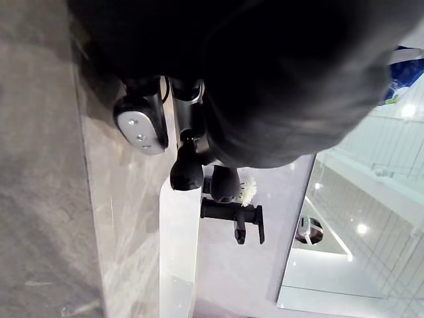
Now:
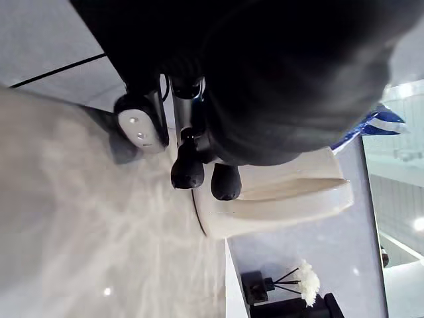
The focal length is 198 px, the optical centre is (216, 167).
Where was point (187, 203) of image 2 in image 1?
hidden
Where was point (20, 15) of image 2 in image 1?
out of view
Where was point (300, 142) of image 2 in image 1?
on the gripper
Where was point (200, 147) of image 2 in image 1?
on the gripper
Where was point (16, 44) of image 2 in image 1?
out of view
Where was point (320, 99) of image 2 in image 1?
on the gripper
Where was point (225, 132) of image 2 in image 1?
on the gripper
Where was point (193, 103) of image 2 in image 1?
on the gripper
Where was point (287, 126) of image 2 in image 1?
on the gripper
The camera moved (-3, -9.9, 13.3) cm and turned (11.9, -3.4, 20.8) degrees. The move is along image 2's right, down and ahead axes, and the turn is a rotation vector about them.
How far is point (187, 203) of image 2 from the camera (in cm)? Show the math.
Match in image 1: hidden, so can't triangulate
Depth: about 17.7 cm
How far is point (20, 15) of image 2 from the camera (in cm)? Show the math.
Match in image 1: out of view, so can't triangulate
Depth: about 35.1 cm
